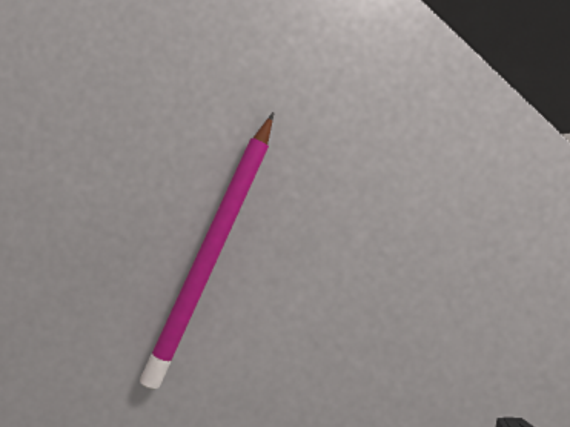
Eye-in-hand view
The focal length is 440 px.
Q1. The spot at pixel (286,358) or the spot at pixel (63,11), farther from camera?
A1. The spot at pixel (286,358).

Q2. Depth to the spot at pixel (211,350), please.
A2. Approx. 22.8 cm.

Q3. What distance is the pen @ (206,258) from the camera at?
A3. Approx. 21.4 cm.

